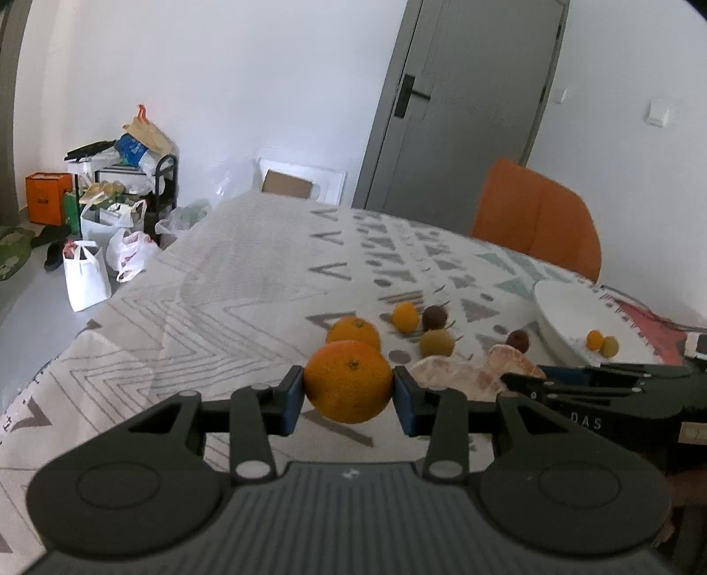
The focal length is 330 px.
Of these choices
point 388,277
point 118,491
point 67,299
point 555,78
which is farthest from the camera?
point 555,78

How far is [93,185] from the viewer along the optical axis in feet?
4.425

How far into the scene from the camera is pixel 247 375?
197 millimetres

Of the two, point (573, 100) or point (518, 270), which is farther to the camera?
point (573, 100)

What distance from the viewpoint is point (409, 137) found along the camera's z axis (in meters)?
1.529

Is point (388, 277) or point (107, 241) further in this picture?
point (107, 241)

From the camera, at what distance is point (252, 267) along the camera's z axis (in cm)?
30.3

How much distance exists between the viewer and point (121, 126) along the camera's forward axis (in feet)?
4.510

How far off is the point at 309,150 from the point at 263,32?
0.710 meters

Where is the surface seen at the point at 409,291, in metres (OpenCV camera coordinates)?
(0.058, -0.004, 0.322)

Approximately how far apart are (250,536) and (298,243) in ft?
1.145

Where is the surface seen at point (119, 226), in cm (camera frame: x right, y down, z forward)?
(-106.9, -32.1, 122.1)

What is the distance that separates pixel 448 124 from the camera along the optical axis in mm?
1489

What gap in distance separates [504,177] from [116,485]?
0.883 meters

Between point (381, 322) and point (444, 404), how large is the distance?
0.617 ft

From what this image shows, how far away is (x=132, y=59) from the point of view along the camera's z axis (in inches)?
45.96

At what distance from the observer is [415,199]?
1.701m
